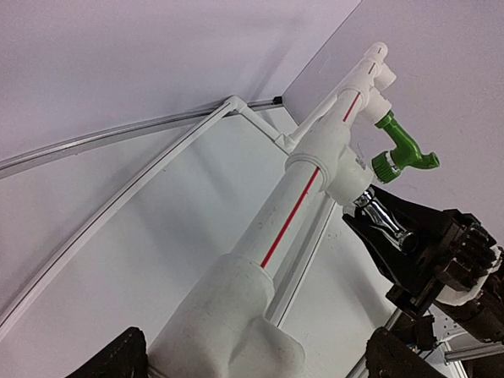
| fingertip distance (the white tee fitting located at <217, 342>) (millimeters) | 16 |
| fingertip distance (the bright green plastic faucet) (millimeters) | 298 |
